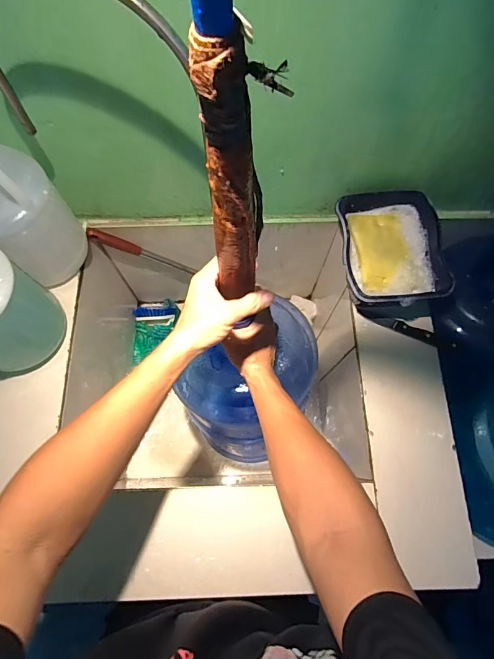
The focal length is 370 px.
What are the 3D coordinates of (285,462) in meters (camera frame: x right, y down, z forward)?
(0.042, 0.147, 0.410)

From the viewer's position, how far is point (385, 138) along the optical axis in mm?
564

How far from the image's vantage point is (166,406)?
959 mm

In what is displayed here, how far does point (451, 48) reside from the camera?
1.432 feet

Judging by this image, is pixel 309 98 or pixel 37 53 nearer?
pixel 37 53

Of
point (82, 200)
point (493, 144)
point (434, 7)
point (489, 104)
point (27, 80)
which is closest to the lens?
point (434, 7)

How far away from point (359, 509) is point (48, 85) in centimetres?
60.3

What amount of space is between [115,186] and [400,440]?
2.093ft

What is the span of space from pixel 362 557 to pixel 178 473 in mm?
706

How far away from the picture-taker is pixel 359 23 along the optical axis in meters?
0.414

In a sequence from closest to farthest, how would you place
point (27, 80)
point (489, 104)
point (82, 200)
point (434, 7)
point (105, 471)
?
point (105, 471), point (434, 7), point (27, 80), point (489, 104), point (82, 200)

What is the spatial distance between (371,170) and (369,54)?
0.681 feet

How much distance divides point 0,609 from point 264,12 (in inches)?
22.43

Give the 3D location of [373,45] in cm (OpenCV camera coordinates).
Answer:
(14.7, -33.1, 43.3)

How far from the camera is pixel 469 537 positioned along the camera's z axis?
54.3 centimetres

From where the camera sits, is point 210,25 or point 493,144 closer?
point 210,25

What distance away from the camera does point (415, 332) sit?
0.642 metres

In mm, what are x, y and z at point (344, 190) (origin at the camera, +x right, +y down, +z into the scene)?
(177, -251, 671)

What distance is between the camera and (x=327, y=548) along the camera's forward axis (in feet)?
1.093

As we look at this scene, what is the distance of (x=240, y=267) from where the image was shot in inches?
15.74

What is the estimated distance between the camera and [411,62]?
454mm

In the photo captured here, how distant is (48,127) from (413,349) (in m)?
0.649

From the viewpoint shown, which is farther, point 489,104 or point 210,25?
point 489,104
